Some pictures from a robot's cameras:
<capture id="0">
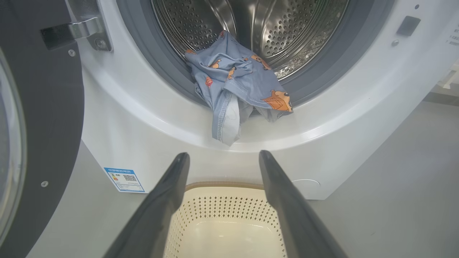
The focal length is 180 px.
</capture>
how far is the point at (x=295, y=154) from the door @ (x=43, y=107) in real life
37.4 cm

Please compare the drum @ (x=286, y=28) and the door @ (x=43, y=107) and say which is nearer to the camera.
the door

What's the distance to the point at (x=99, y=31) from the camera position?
21.2 cm

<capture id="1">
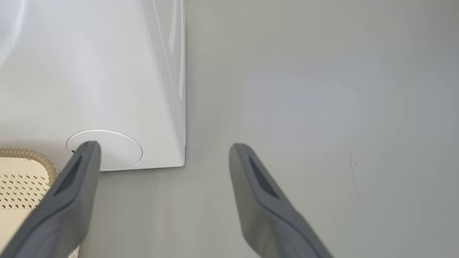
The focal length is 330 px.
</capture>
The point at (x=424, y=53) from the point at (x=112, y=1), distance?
55.6 cm

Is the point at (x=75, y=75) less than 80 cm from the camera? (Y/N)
Y

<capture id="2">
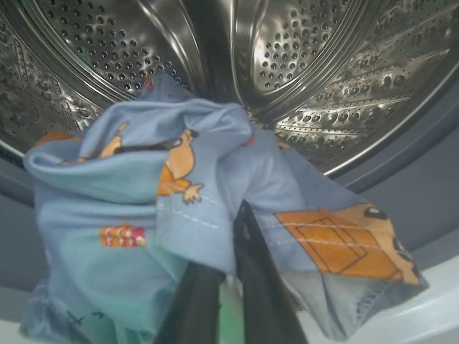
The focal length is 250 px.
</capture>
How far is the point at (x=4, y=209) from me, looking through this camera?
11.5 cm

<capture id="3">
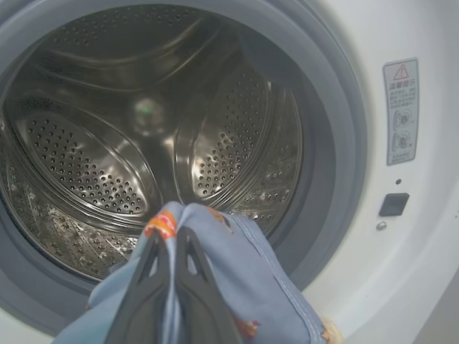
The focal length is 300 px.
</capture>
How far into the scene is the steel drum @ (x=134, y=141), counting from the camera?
52.6 cm

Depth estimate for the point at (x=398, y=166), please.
26.7 cm

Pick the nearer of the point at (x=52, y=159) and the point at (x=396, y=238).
the point at (x=396, y=238)

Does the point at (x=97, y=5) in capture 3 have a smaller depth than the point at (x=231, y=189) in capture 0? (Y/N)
Y

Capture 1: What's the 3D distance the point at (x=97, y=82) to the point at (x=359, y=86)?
43.1 cm

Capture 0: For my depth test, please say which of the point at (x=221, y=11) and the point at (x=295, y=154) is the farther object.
the point at (x=221, y=11)

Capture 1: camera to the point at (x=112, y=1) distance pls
24.9 cm

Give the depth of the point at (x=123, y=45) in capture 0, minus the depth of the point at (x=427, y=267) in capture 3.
-7.8 cm

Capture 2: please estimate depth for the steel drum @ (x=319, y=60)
40.4 cm

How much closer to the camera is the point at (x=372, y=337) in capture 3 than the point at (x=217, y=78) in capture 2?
7.7 cm

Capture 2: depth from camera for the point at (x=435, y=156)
14.5 cm

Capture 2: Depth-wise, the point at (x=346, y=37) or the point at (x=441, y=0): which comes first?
the point at (x=441, y=0)

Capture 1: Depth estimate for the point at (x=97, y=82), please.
32.0 cm

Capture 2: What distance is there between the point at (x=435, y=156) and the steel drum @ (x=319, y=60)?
31.4 cm

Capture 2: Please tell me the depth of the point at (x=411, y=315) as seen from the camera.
17.3 cm

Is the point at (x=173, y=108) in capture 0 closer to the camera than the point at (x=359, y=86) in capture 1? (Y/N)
Y

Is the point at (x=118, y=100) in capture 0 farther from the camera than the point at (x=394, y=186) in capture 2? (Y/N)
Y

